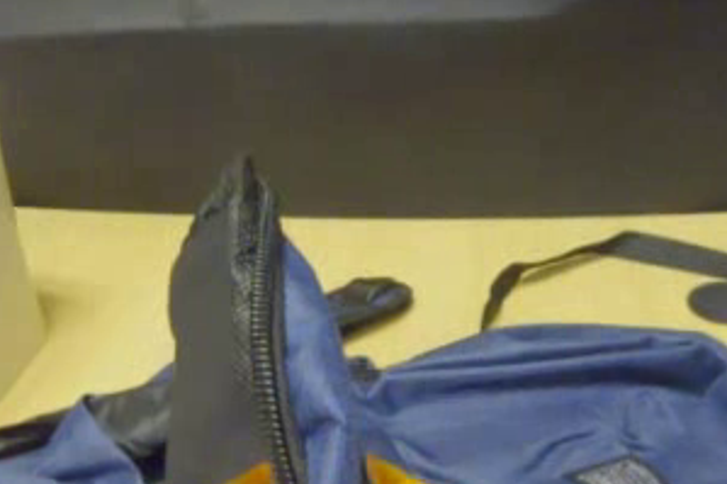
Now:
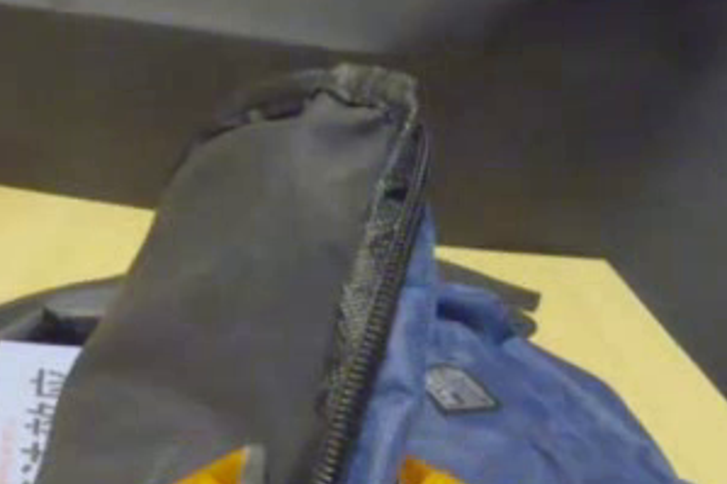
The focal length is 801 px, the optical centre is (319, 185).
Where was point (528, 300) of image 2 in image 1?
out of view
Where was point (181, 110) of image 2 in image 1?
[348, 110]
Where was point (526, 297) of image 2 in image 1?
out of view
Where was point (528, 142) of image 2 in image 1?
out of view
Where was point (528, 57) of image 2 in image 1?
out of view
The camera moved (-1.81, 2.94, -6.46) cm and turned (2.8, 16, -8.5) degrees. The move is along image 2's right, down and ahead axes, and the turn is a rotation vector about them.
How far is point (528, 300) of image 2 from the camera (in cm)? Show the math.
Same point in image 1: out of view, so can't triangulate
Depth ~ 61.8 cm
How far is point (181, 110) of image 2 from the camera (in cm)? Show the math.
Same point in image 1: (348, 110)
Lens distortion: too large to triangulate
Depth ~ 69.2 cm
